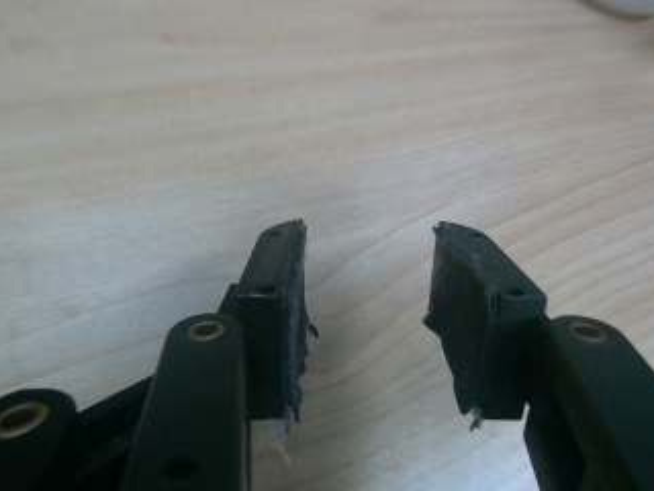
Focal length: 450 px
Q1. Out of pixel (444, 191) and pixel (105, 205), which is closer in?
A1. pixel (105, 205)

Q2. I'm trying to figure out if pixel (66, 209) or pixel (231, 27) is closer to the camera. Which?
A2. pixel (66, 209)

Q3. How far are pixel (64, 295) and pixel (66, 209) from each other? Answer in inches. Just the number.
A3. 1.1

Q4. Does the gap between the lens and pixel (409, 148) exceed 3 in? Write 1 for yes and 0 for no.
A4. 1

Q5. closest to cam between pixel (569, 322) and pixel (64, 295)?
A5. pixel (569, 322)

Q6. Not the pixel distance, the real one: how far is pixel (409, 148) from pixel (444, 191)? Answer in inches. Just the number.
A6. 0.8

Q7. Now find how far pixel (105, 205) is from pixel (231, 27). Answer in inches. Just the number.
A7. 3.5

